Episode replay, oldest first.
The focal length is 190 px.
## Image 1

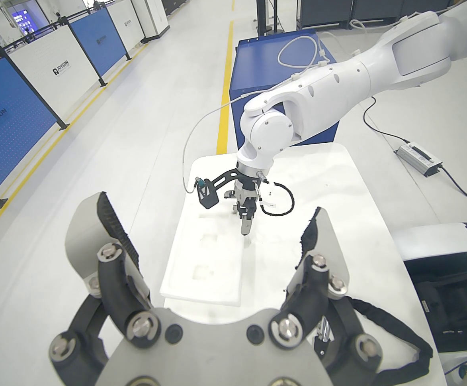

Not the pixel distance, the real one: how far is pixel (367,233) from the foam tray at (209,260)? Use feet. 1.4
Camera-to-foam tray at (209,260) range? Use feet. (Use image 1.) 1.6
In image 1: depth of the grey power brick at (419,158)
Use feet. 4.4
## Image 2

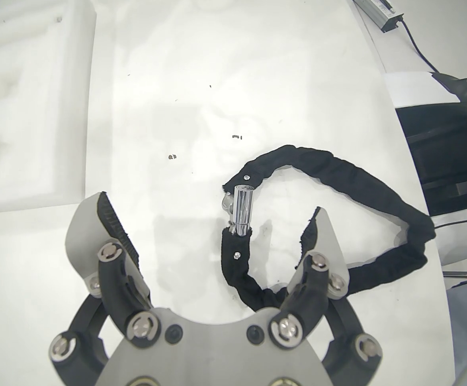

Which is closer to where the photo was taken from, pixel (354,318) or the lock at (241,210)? pixel (354,318)
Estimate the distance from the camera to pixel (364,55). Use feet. 0.9
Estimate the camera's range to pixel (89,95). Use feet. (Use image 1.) 10.9
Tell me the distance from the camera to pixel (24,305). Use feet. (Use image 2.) 0.6
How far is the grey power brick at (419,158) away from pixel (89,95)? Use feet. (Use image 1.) 15.5
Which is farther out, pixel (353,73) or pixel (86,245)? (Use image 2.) pixel (353,73)
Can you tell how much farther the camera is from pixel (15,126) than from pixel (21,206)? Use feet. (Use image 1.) 1.2
